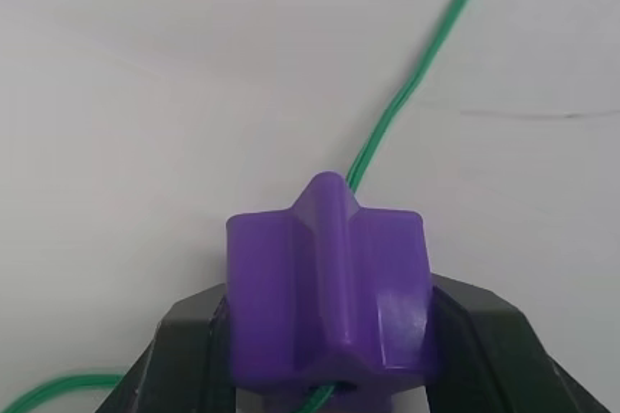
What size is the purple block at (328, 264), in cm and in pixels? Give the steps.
Real size ≈ 3.9 cm
Opposite edges: (327, 171), (332, 410)
Apparent size = √((332 − 327)² + (410 − 171)²) = 239 px
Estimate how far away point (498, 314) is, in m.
0.076
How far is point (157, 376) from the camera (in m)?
0.070
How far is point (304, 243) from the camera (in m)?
0.084
